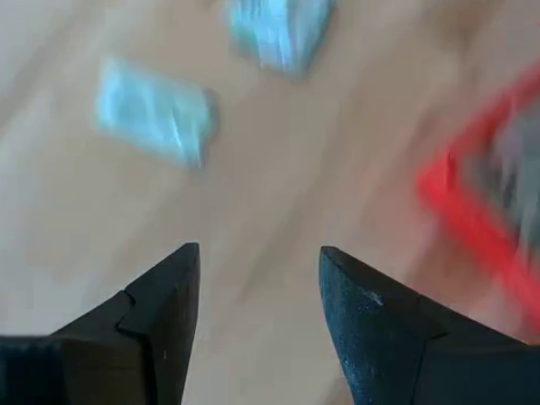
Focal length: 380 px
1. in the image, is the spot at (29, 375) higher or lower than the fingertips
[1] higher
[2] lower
[2]
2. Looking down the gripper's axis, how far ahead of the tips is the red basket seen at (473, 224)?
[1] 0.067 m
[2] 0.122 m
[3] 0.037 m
[1]
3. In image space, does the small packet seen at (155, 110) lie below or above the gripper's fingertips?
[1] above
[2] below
[1]
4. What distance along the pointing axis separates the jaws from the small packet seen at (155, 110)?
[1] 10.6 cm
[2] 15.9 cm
[1]
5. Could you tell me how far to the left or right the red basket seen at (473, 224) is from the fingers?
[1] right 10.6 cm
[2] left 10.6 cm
[1]
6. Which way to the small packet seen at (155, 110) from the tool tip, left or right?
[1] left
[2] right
[1]
